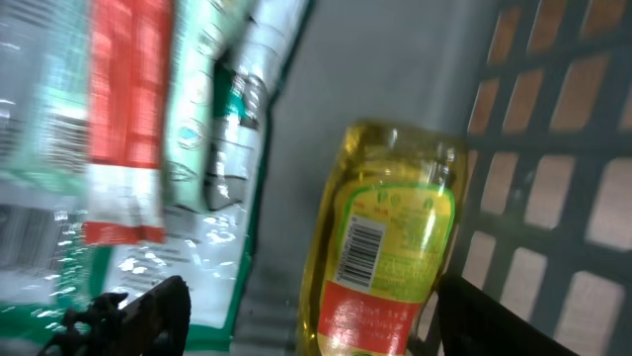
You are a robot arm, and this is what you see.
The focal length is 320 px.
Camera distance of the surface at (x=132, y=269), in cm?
15.4 cm
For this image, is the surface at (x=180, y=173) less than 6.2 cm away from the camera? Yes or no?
no
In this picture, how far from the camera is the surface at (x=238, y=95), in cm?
15.0 cm
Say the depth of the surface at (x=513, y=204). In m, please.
0.128 m
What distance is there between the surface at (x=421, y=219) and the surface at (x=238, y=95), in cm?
9.9 cm
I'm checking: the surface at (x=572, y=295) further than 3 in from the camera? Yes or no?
yes
